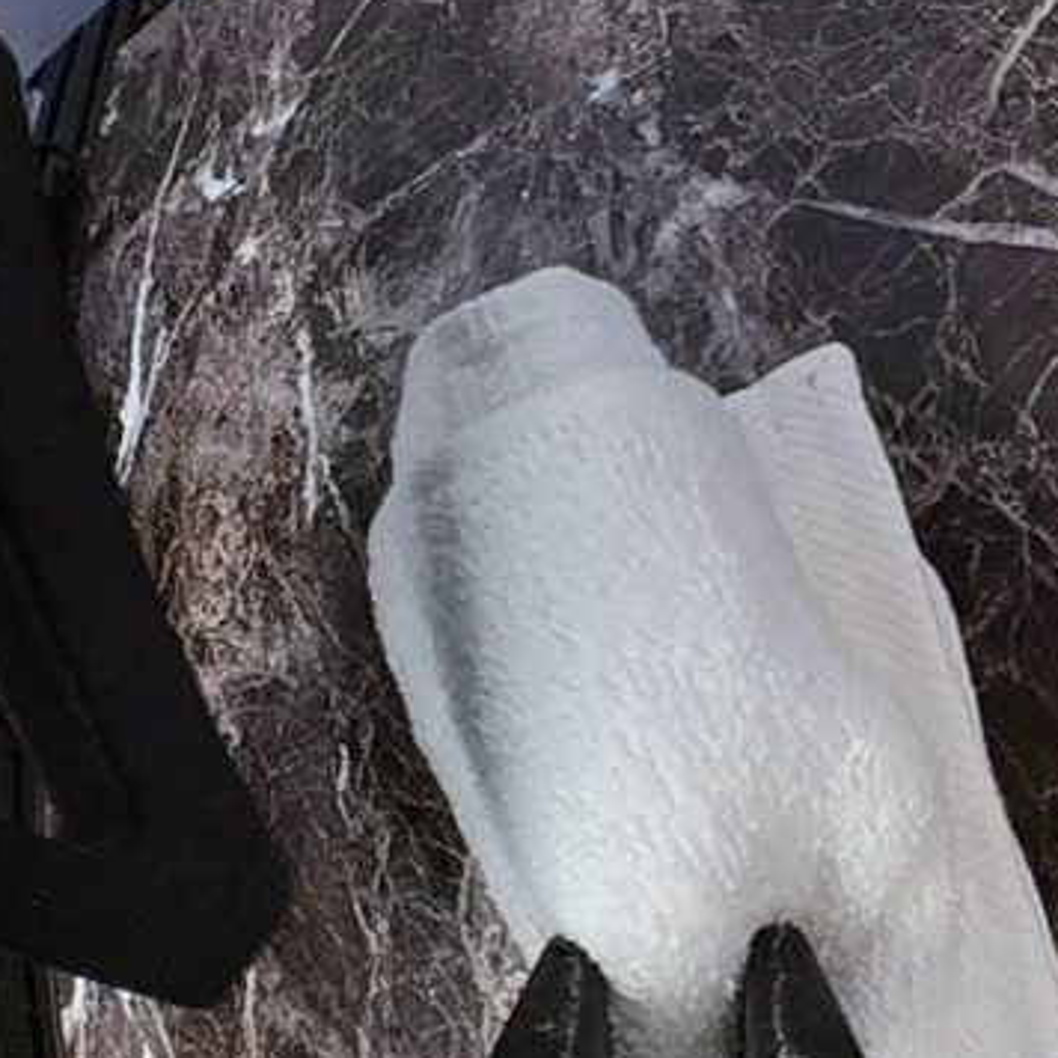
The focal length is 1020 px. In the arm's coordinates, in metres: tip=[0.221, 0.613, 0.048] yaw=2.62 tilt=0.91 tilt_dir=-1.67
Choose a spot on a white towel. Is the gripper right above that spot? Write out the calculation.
White towel: at (670, 622)
Spot straight below the gripper: (674, 977)
Gap right in the image ~ 0.002 m
Gap up in the image ~ 0.036 m
Image right, in the arm's axes = (cos(yaw), sin(yaw)) = (cos(2.62), sin(2.62)) = (-0.867, 0.498)
Image up, in the arm's axes = (-sin(yaw), cos(yaw)) = (-0.498, -0.867)
Move = gap right * image right + gap up * image up = 0.002 * (-0.867, 0.498) + 0.036 * (-0.498, -0.867) = (-0.020, -0.030) m
New position = tip + move = (0.221, 0.613) + (-0.020, -0.030) = (0.201, 0.583) m
Distance to move = sqrt((-0.020)**2 + (-0.030)**2) = 0.036 m
Lined up (within 0.02 m)? 0.036 >= 0.02, so no
